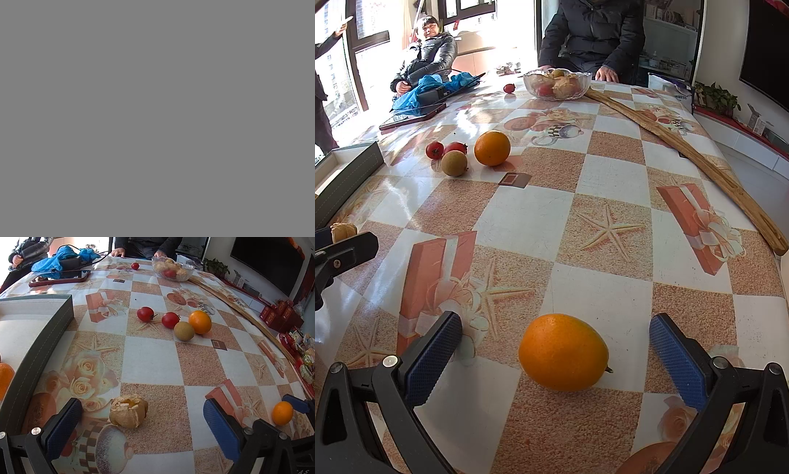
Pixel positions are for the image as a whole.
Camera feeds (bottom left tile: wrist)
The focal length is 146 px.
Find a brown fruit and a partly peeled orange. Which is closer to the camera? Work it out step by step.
Brown fruit: pixel (183, 330), depth ≈ 17.4 cm
Partly peeled orange: pixel (128, 411), depth ≈ 9.2 cm
Compare the depths: 9.2 < 17.4
Closer: partly peeled orange
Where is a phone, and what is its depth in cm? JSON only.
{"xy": [59, 278], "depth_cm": 27.1}
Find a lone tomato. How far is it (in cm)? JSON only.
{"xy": [134, 265], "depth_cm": 36.2}
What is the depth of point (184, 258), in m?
1.310
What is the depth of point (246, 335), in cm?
24.0
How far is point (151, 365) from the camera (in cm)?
15.4
